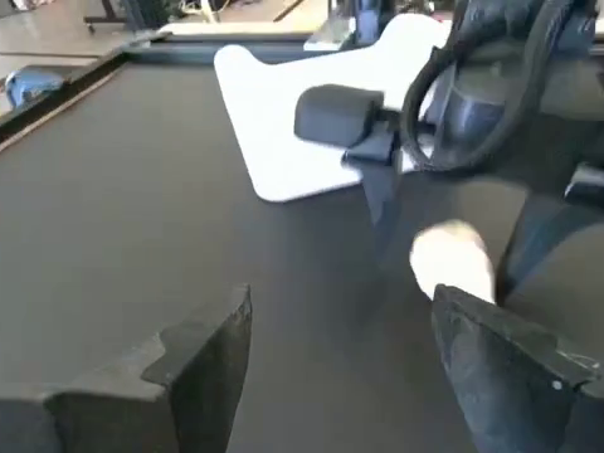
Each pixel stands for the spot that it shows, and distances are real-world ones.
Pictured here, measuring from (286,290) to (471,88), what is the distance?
0.542 ft

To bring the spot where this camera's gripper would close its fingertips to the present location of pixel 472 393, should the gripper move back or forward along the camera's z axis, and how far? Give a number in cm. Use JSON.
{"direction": "back", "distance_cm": 2.5}

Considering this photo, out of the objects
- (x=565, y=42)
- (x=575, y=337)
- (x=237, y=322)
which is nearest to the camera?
(x=237, y=322)

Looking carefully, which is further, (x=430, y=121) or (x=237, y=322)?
(x=430, y=121)

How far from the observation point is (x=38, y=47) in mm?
3475

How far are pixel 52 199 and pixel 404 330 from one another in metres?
0.329

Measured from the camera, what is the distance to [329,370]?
221 mm

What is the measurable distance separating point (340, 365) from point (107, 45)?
3.860m

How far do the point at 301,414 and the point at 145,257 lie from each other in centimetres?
16.8

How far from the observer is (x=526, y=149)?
137 mm

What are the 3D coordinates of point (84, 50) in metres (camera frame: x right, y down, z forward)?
(-1.766, -1.428, 3.320)

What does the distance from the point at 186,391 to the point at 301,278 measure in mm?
209

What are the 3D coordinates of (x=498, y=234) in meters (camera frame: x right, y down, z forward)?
(0.137, 0.006, 0.281)

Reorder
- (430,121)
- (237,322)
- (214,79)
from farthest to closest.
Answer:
(214,79), (430,121), (237,322)

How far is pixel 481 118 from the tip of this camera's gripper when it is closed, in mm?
87

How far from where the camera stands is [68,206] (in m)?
0.361

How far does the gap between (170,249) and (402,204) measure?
180mm

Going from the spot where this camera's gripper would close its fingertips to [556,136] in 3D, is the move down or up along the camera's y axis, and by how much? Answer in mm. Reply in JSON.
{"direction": "up", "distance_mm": 50}

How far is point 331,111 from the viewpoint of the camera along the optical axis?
196 millimetres

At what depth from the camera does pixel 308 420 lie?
0.665 ft

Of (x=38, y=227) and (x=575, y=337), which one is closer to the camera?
(x=575, y=337)

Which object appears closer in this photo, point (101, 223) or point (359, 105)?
point (359, 105)

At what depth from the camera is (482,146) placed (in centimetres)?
14.1

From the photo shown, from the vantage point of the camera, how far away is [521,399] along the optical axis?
6.7 cm

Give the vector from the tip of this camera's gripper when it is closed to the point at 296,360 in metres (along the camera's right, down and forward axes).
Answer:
(-0.015, 0.055, 0.119)

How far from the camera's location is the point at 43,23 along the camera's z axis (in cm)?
403.6

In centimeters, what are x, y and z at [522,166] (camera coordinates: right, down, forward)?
(7.7, -2.1, 14.0)
